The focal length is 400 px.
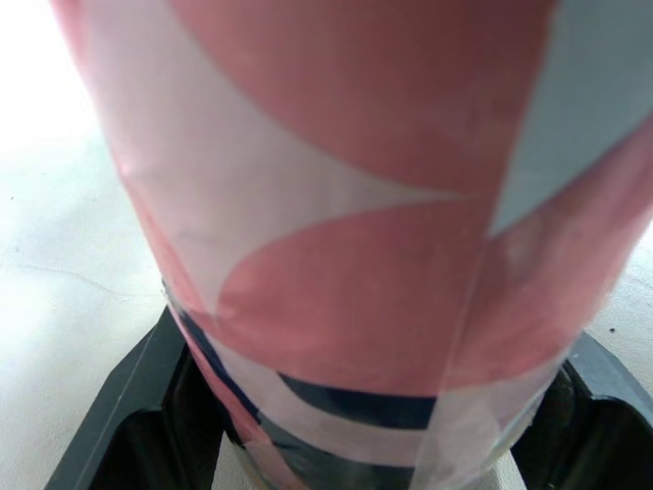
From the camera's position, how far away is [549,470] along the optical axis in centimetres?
6.8

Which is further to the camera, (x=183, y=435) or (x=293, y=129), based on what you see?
(x=183, y=435)

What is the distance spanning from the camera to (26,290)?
11.6cm

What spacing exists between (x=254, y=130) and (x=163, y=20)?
1.5 cm

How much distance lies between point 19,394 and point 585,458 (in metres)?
0.123

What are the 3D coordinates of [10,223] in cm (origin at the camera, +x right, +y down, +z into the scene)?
(-10.6, -0.7, 13.2)

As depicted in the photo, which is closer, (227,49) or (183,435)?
(227,49)

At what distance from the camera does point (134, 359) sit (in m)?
0.066

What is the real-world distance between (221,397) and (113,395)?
0.016 m

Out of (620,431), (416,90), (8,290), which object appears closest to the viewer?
(416,90)

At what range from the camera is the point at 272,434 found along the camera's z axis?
0.201 feet

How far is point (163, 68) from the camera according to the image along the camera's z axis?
4.4cm

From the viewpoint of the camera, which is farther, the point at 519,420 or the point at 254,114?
the point at 519,420

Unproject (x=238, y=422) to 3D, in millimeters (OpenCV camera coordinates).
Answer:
(-15, 29, 66)

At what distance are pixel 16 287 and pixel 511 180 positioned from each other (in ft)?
0.442

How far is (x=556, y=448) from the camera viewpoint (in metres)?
0.067

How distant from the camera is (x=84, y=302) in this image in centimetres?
11.4

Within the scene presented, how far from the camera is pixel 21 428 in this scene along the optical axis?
9.3 centimetres

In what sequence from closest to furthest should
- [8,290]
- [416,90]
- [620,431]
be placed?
[416,90] < [620,431] < [8,290]

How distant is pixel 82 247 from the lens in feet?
0.413

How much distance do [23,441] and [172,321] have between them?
0.055 m

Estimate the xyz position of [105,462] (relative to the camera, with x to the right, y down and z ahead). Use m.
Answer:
(-0.031, 0.030, 0.055)
